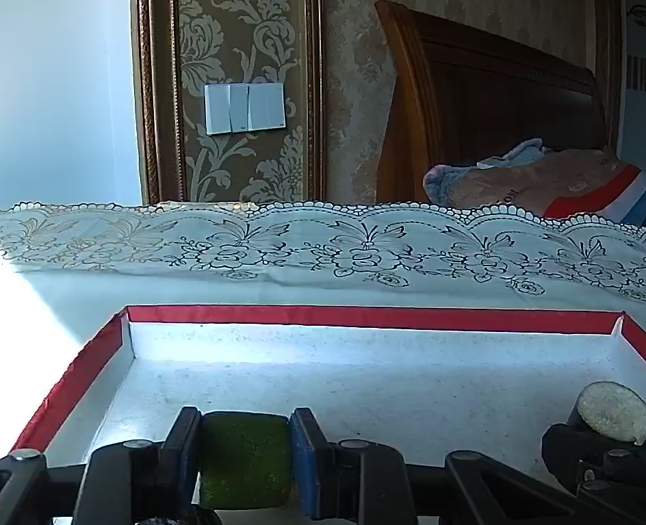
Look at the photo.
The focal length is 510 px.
- depth check: the spot at (514, 430) vs the spot at (636, 318), which is farther
Use a full sentence.
- From the camera's viewpoint, the farther of the spot at (514, 430) and the spot at (636, 318) is the spot at (636, 318).
- The spot at (419, 139) closer than 2 m to the lens?
- yes
- Could you figure out which of the spot at (371, 391) and the spot at (562, 42) is farther away? Use a full sentence.
- For the spot at (371, 391) versus the spot at (562, 42), the deeper object is the spot at (562, 42).
